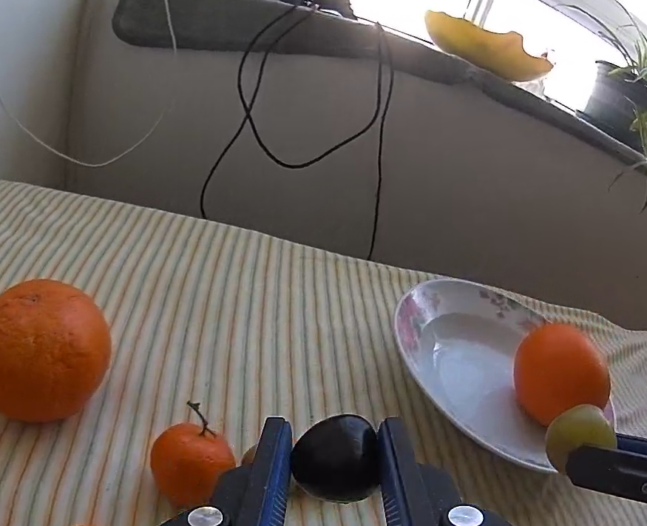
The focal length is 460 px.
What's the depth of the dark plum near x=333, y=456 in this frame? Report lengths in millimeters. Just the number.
106
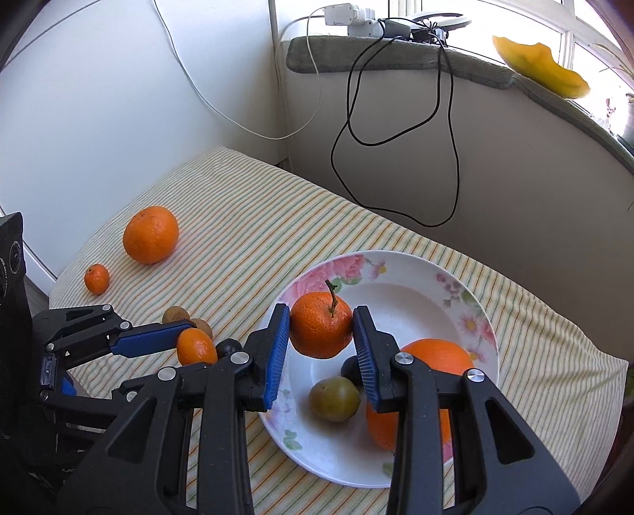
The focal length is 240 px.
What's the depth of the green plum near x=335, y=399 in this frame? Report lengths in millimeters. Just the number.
124
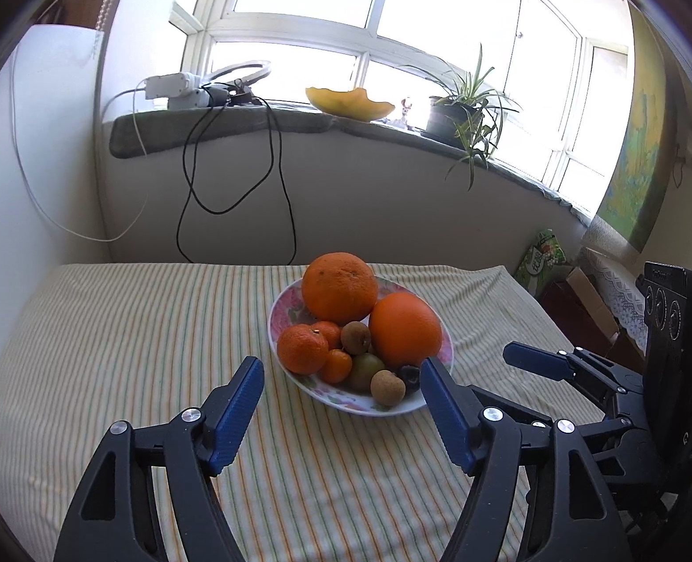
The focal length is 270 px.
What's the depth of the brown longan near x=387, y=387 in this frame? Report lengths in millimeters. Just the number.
185
